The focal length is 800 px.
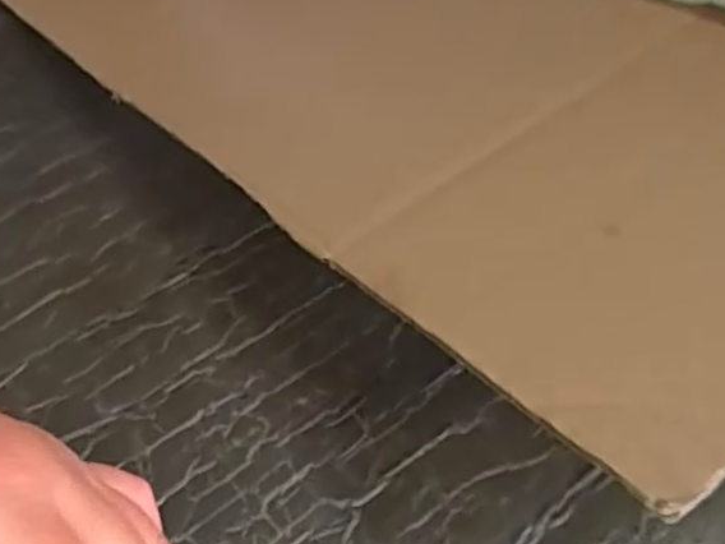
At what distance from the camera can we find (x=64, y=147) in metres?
0.659

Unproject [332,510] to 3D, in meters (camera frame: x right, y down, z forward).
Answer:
(-0.020, 0.137, 0.474)

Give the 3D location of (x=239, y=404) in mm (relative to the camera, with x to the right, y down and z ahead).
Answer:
(-81, 84, 514)

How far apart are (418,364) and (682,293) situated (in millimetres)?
181

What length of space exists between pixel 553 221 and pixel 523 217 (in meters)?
0.016

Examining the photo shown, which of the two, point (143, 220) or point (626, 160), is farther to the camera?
point (143, 220)

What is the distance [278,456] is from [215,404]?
5.4 cm

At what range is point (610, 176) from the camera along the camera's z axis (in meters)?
0.485

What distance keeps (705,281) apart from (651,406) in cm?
8.5

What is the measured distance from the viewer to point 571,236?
45.3cm

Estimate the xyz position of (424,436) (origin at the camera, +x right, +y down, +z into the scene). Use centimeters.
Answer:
(3.5, 10.0, 50.8)

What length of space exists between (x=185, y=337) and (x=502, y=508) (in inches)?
9.01

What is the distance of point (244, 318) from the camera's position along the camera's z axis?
1.829ft

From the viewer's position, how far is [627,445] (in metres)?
0.352

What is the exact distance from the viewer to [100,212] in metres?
0.609

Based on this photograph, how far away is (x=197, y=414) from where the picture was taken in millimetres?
507

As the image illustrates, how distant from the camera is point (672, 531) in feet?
1.556

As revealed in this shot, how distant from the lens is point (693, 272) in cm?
41.8

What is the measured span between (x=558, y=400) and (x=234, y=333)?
0.826ft

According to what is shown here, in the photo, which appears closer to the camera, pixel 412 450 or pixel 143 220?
pixel 412 450
